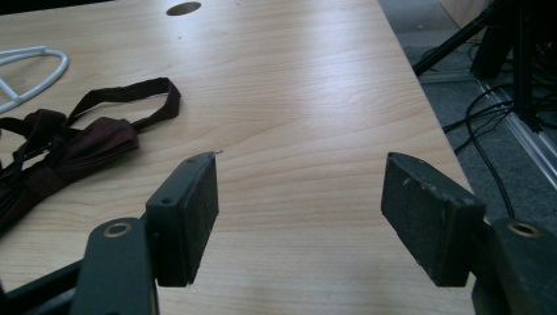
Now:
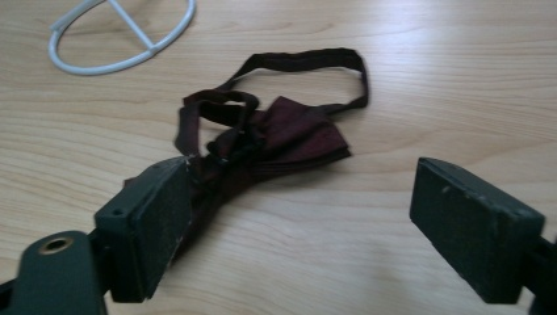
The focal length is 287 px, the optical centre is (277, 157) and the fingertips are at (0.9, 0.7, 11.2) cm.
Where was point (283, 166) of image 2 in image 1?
[81, 161]
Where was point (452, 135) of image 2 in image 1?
[231, 126]
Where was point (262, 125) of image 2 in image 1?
[78, 137]
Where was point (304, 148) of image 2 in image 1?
[103, 148]
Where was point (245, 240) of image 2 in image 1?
[46, 227]
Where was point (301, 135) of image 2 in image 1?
[102, 139]
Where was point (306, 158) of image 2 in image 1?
[100, 153]
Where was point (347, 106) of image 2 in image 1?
[154, 117]
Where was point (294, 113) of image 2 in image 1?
[105, 125]
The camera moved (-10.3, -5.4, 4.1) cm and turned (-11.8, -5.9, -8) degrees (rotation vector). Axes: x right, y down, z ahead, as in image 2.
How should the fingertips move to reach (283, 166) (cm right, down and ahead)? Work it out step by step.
Same point in image 1: (81, 161)
Lens distortion: small
Corrected for the turn = (81, 161) rotated by (11.8, 5.9, 8) degrees = (122, 78)
Disparity in x = 122 − 283 = -161 px
Pixels from centre = 122 − 277 = -155 px
Depth = (focal length × move right − pixels from centre × move ahead) ÷ disparity = (287 × (-10.3) − (-155) × 4.1) ÷ (-161) = (-2956.1 − (-635.5)) ÷ (-161) = -2320.6 ÷ (-161) = 14.4 cm
Right of the camera = (x − centre x) × depth ÷ focal length = (283 − 277) × 14.4 ÷ 287 = 0.3 cm
Down from the camera = (y − centre y) × depth ÷ focal length = (166 − 157) × 14.4 ÷ 287 = 0.5 cm
Offset = (right, down, depth) − fingertips = (0.3, 0.5, 14.4) − (0.9, 0.7, 11.2) = (-0.6, -0.2, 3.2) cm
Between the fingers? no
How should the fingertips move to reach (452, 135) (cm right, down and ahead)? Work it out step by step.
Same point in image 1: (231, 126)
Lens distortion: small
Corrected for the turn = (231, 126) rotated by (11.8, 5.9, 8) degrees = (269, 60)
Disparity in x = 269 − 452 = -183 px
Pixels from centre = 269 − 277 = -8 px
Depth = (focal length × move right − pixels from centre × move ahead) ÷ disparity = (287 × (-10.3) − (-8) × 4.1) ÷ (-183) = (-2956.1 − (-32.8)) ÷ (-183) = -2923.3 ÷ (-183) = 16.0 cm
Right of the camera = (x − centre x) × depth ÷ focal length = (452 − 277) × 16.0 ÷ 287 = 9.8 cm
Down from the camera = (y − centre y) × depth ÷ focal length = (135 − 157) × 16.0 ÷ 287 = -1.2 cm
Offset = (right, down, depth) − fingertips = (9.8, -1.2, 16.0) − (0.9, 0.7, 11.2) = (8.9, -1.9, 4.8) cm
Between the fingers? no
